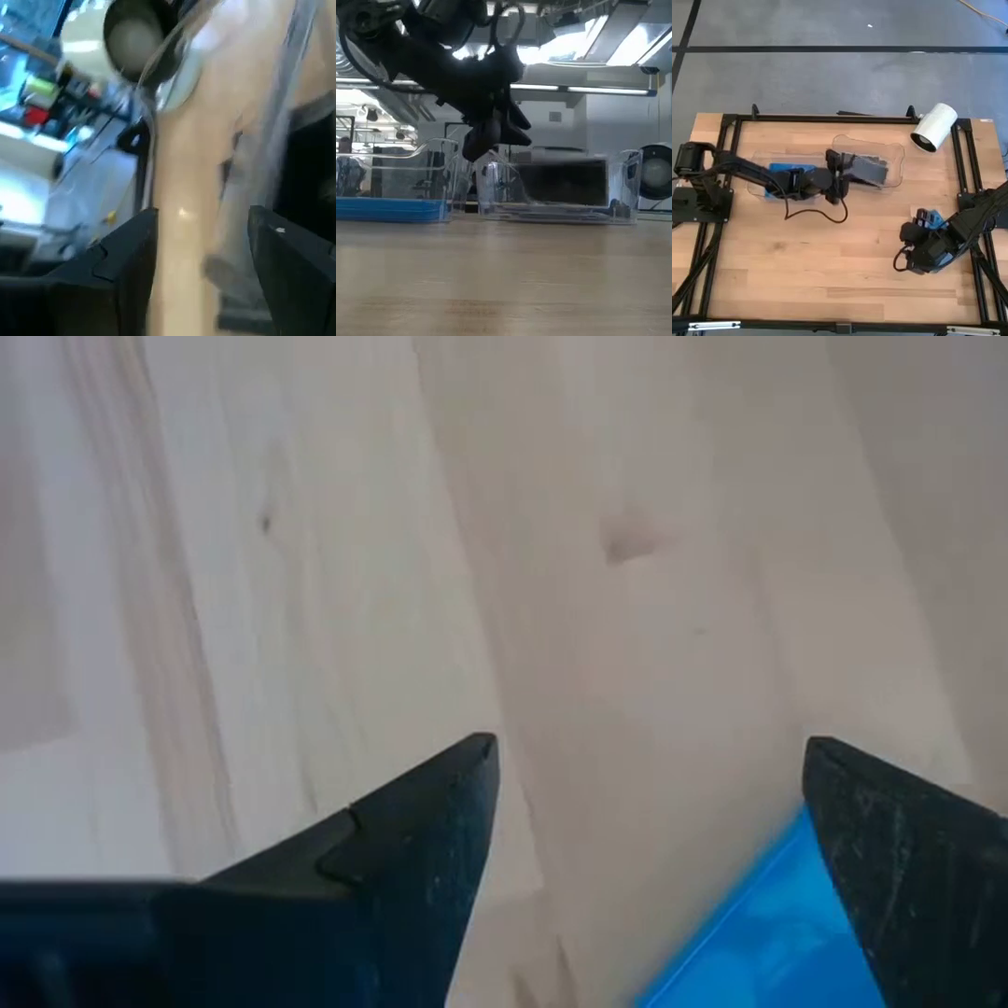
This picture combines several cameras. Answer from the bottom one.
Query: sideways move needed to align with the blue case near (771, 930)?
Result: right: 4.1 centimetres
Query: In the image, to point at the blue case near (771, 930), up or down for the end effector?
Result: down
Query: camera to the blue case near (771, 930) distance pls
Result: 17.6 centimetres
